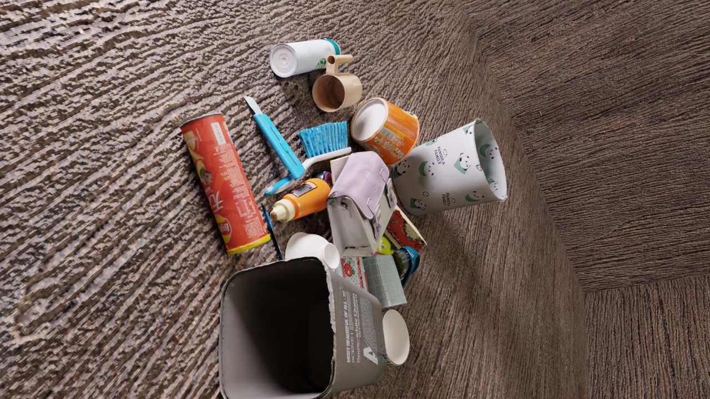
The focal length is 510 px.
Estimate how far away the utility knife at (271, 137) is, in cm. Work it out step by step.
Edges: (245, 96), (301, 176)
Real size parallel to the image plane ≈ 18.1 cm
Apparent size = √((301 − 245)² + (176 − 96)²) = 98 px
Distance = focal length × real size / apparent size = 510 × 18.1 / 98 = 94.2 cm
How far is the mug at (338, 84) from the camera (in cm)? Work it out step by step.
Edges: (335, 55), (335, 111)
Real size parallel to the image plane ≈ 12.9 cm
Apparent size = 111 − 55 = 56 px
Distance = focal length × real size / apparent size = 510 × 12.9 / 56 = 117.5 cm
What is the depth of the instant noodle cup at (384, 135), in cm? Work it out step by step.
Edges: (358, 109), (413, 148)
Real size parallel to the image plane ≈ 16.6 cm
Apparent size = √((413 − 358)² + (148 − 109)²) = 67 px
Distance = focal length × real size / apparent size = 510 × 16.6 / 67 = 126.4 cm
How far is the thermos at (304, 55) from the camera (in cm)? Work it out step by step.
Edges: (269, 62), (340, 53)
Real size parallel to the image plane ≈ 15.7 cm
Apparent size = √((340 − 269)² + (62 − 53)²) = 72 px
Distance = focal length × real size / apparent size = 510 × 15.7 / 72 = 111.2 cm
